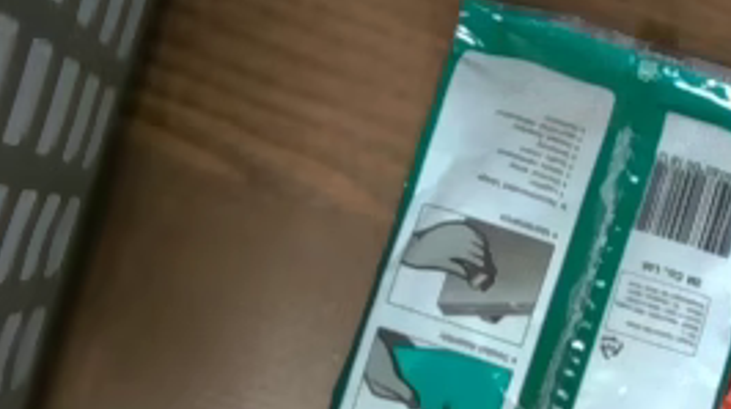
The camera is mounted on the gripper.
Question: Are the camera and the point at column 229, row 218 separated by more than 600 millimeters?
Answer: No.

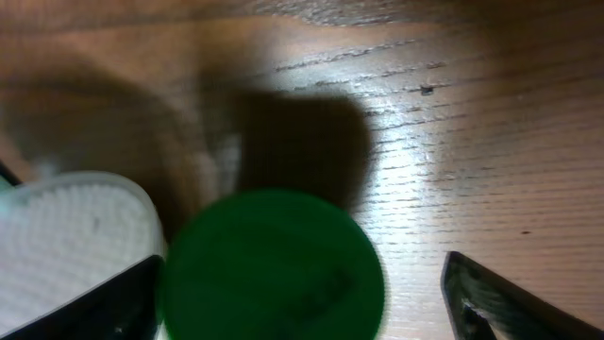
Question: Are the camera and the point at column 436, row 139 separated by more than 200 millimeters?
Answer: No.

